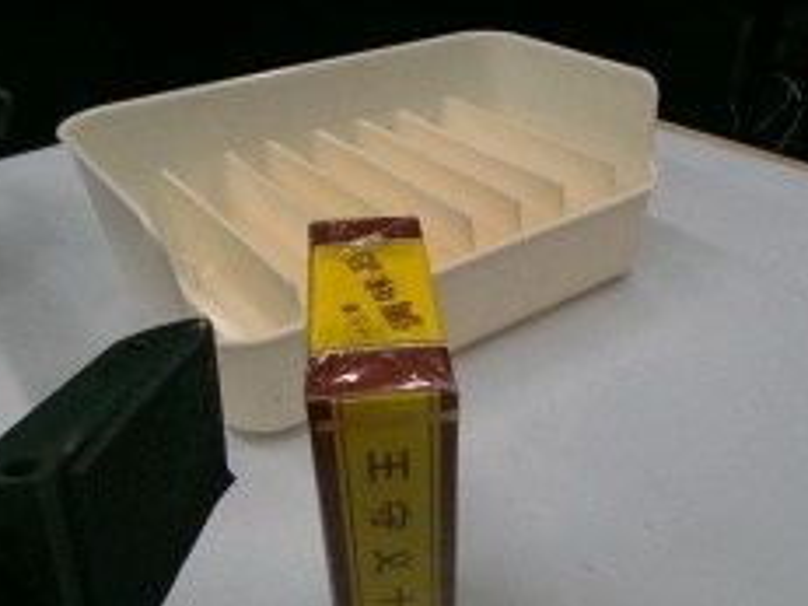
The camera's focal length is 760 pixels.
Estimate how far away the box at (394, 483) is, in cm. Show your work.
Actual span: about 2.2 cm
Endpoints: (320, 483), (456, 483)
Span in pixels = 456 - 320 = 136 px
Depth = focal length * actual span / span in pixels = 760 * 2.2 / 136 = 12.3 cm
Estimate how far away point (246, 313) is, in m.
0.33
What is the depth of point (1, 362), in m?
0.33
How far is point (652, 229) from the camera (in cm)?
42.0
